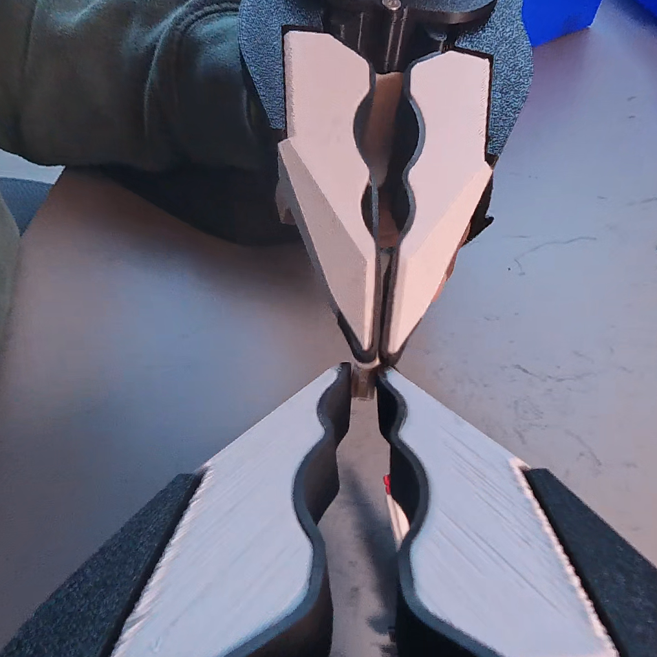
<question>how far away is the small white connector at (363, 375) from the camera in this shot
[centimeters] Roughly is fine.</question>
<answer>15 centimeters</answer>
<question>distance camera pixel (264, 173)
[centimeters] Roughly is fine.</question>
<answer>31 centimeters</answer>
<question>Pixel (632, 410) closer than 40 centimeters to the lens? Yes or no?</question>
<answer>Yes</answer>
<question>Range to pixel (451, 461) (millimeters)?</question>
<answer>94 millimeters</answer>
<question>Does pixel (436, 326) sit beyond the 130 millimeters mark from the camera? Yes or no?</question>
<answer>Yes</answer>
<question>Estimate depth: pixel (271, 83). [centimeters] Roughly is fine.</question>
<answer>17 centimeters</answer>
